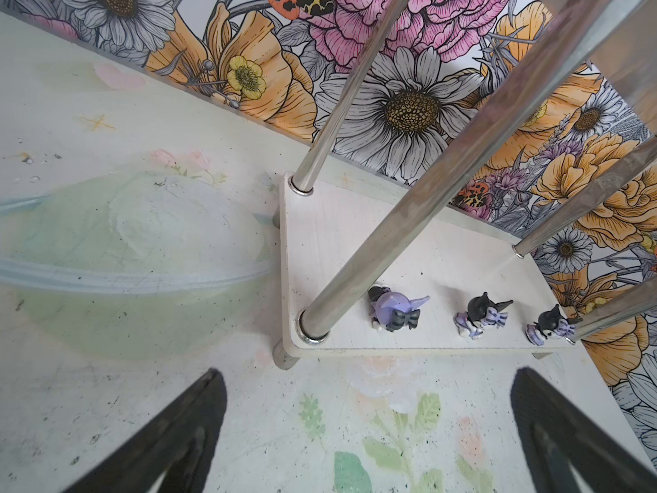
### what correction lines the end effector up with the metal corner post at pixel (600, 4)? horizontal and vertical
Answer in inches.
3.1 inches right, then 4.1 inches up

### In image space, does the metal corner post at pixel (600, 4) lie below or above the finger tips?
above

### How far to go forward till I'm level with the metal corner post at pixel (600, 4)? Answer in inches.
2.2 inches

